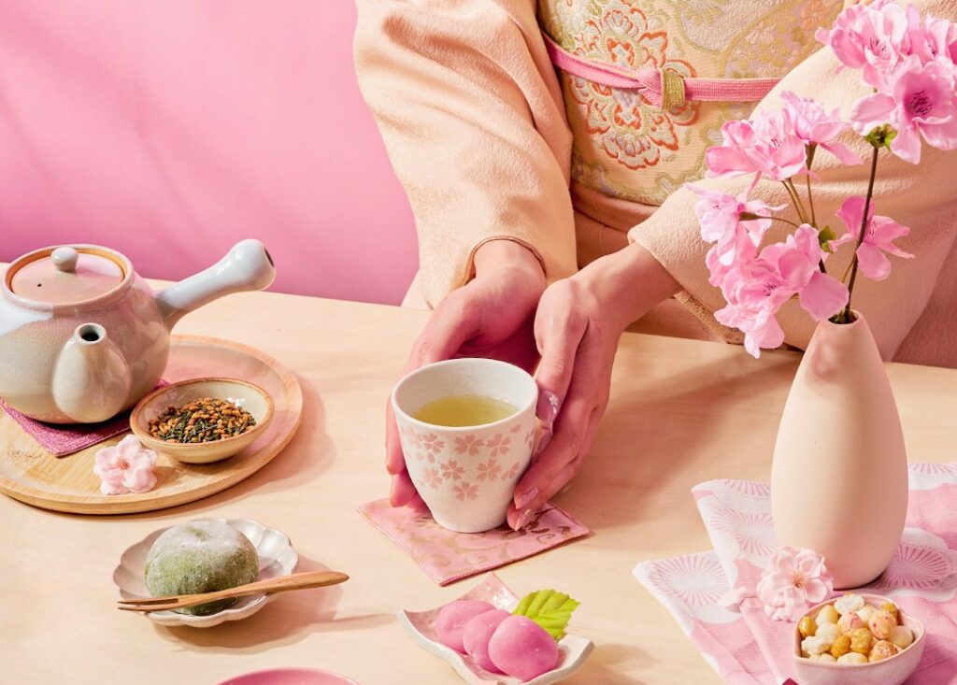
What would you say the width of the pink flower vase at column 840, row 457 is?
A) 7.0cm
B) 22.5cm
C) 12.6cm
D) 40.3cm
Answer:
A) 7.0cm
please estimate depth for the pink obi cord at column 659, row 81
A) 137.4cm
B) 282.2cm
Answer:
A) 137.4cm
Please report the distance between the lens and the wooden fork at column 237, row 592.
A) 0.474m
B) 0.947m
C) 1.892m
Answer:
B) 0.947m
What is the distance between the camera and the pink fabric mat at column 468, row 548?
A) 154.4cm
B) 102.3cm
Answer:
B) 102.3cm
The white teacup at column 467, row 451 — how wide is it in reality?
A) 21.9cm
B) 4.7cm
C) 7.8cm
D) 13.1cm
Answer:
C) 7.8cm
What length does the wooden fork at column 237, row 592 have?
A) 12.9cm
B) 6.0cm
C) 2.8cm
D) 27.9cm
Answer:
A) 12.9cm
